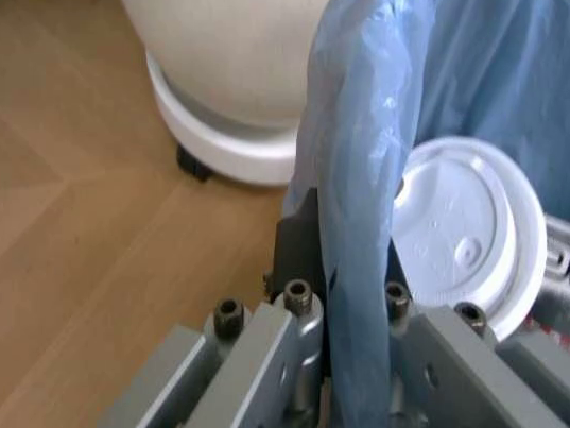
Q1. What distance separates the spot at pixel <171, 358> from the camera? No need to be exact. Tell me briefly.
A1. 0.08m from the camera.

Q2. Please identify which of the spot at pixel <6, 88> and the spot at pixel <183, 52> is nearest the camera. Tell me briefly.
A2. Going with the spot at pixel <183, 52>.

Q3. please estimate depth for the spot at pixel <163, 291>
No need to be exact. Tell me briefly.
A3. About 0.49m from the camera.

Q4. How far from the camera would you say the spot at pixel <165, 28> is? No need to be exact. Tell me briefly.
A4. Somewhere near 0.35m.

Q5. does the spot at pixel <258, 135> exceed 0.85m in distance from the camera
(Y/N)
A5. N

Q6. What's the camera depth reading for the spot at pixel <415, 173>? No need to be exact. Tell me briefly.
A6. Approximately 0.18m.

